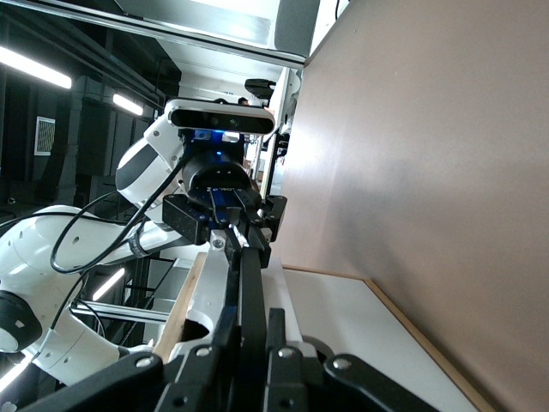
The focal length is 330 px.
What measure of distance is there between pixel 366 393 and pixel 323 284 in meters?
0.247

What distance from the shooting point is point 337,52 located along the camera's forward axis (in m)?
0.782

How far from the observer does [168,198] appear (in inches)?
13.08

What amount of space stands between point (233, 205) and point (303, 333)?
5.06 inches

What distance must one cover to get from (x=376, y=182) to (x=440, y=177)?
0.461ft

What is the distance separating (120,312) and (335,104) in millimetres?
1290

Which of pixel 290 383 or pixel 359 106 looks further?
pixel 359 106

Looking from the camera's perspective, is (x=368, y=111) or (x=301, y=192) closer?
(x=368, y=111)

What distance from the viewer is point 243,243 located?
265 millimetres

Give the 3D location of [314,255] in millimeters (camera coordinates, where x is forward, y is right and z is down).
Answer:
(672, 76, 97)

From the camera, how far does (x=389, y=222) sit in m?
0.376

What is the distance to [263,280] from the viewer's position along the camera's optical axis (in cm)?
28.8

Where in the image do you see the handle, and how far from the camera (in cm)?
(249, 283), 19.6 cm

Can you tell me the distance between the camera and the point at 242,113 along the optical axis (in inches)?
12.51

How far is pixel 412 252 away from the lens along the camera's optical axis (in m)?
0.319

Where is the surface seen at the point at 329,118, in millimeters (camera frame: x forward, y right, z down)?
(744, 119, -200)

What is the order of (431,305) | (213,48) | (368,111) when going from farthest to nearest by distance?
(213,48) > (368,111) > (431,305)

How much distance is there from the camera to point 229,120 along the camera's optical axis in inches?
12.44
